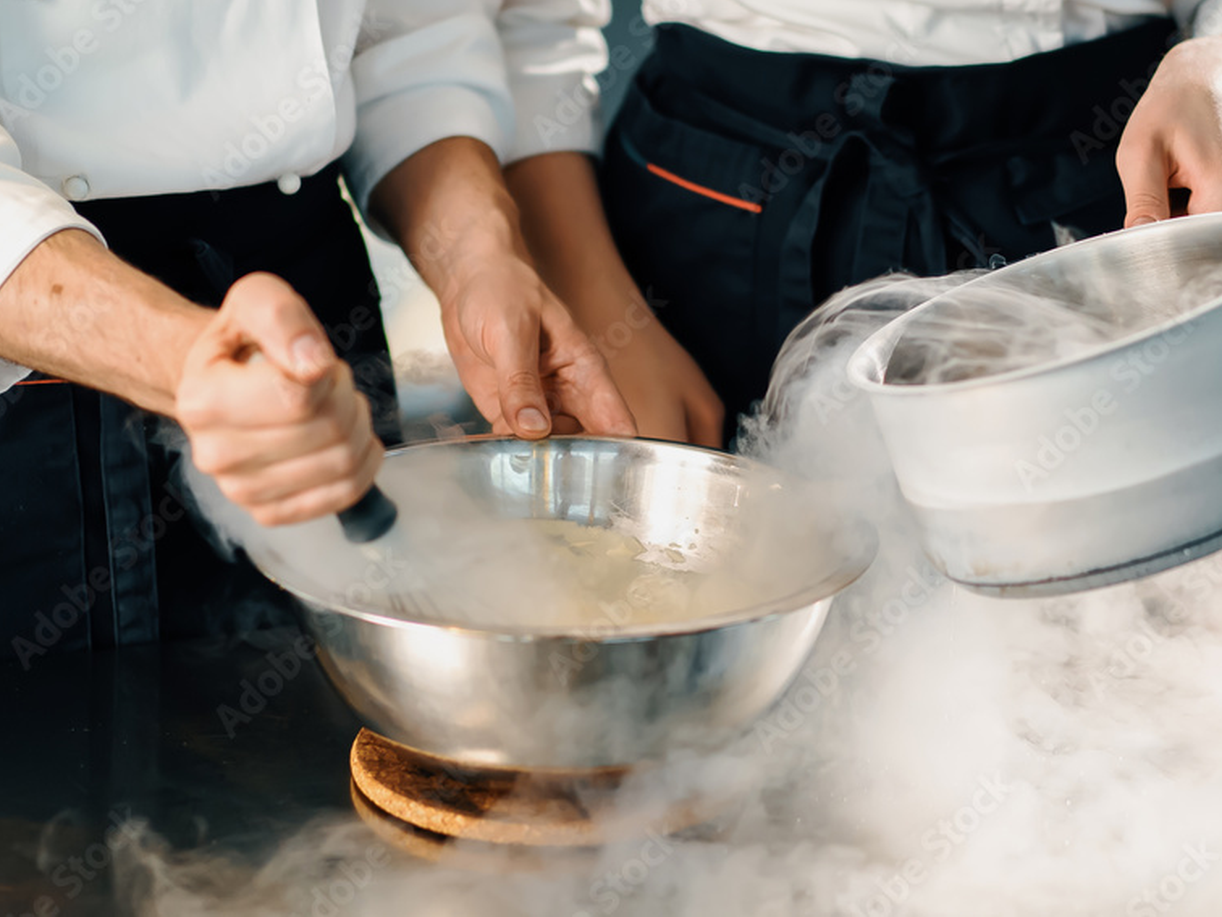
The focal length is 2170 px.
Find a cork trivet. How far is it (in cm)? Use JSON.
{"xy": [509, 801], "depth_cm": 107.1}
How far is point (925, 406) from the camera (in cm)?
96.3
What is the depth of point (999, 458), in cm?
95.9
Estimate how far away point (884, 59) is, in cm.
149.5
